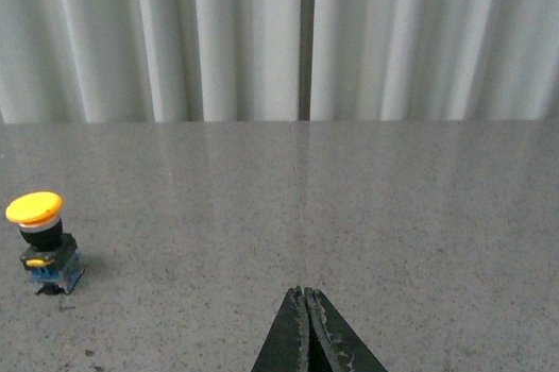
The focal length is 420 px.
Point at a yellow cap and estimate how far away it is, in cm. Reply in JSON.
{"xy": [35, 208], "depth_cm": 30.6}
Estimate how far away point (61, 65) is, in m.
0.71
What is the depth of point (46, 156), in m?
0.58
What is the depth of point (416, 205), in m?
0.45
